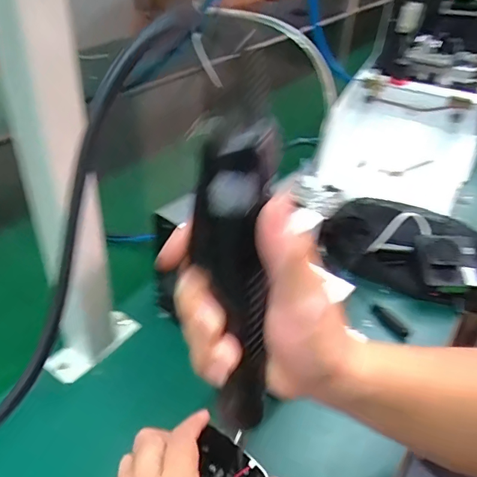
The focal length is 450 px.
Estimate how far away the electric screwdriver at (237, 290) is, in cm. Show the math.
Edges: (245, 123), (224, 427)
True span parallel to the image plane: about 17.3 cm
Span in the image = sqrt((245 - 224)^2 + (427 - 123)^2) = 305 px
Depth = focal length * true span / span in the image = 450 * 17.3 / 305 = 25.5 cm
